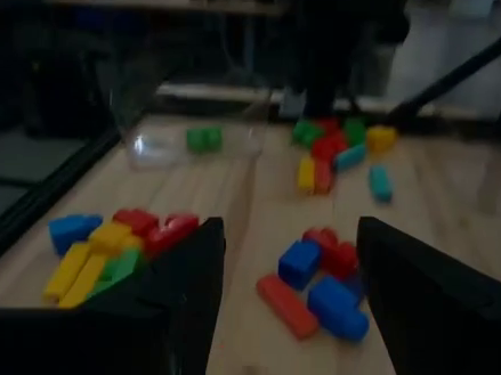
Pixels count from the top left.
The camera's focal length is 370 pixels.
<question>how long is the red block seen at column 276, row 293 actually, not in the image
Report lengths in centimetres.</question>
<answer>Roughly 7.7 cm at its longest.</answer>
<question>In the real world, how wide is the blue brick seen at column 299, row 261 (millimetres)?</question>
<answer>36 mm wide.</answer>
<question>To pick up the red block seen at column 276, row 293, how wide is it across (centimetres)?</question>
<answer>It's about 2.7 cm across.</answer>
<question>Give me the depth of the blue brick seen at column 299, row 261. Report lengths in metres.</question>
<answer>Close to 0.394 m.</answer>
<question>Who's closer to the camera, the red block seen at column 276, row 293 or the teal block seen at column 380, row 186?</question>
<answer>It looks like the red block is nearer.</answer>
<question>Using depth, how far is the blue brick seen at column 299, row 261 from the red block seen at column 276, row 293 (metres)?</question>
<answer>Close to 0.041 m.</answer>
